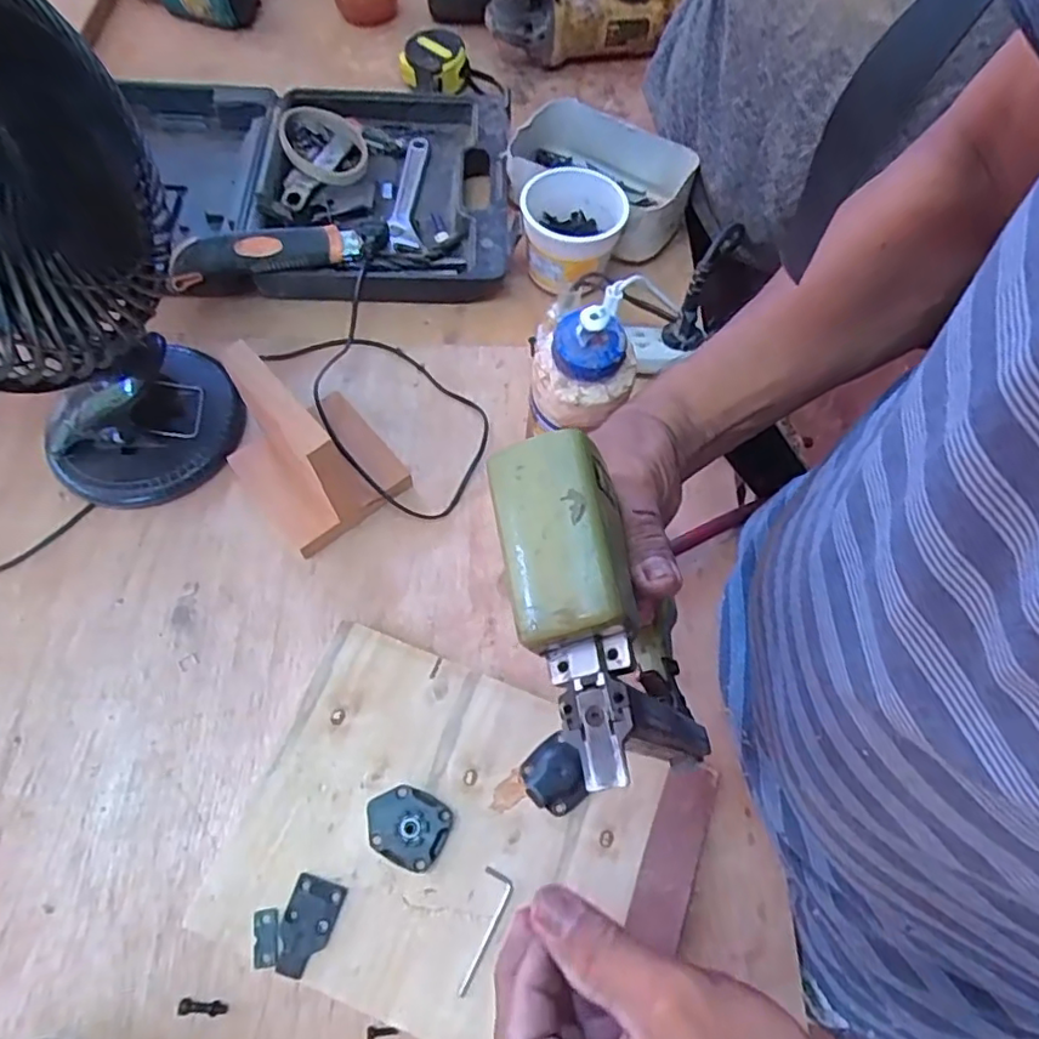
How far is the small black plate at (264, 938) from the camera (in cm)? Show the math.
Opposite edges: (266, 908), (266, 969)
True span ≈ 3.6 cm
Apparent span = 969 - 908 = 61 px
Focal length ≈ 690 px
Distance = focal length * true span / apparent span = 690 * 3.6 / 61 = 40.7 cm
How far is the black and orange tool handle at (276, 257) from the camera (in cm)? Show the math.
Opposite edges: (167, 272), (359, 235)
True span ≈ 17.0 cm
Apparent span = sqrt((359 - 167)^2 + (272 - 235)^2) = 196 px
Distance = focal length * true span / apparent span = 690 * 17.0 / 196 = 59.8 cm
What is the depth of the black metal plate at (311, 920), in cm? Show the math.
Opposite edges: (326, 879), (285, 976)
True span ≈ 6.3 cm
Apparent span = sqrt((326 - 285)^2 + (976 - 879)^2) = 105 px
Distance = focal length * true span / apparent span = 690 * 6.3 / 105 = 41.4 cm
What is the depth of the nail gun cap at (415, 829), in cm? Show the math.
Opposite edges: (366, 805), (445, 844)
True span ≈ 5.6 cm
Apparent span = sqrt((445 - 366)^2 + (844 - 805)^2) = 88 px
Distance = focal length * true span / apparent span = 690 * 5.6 / 88 = 43.9 cm
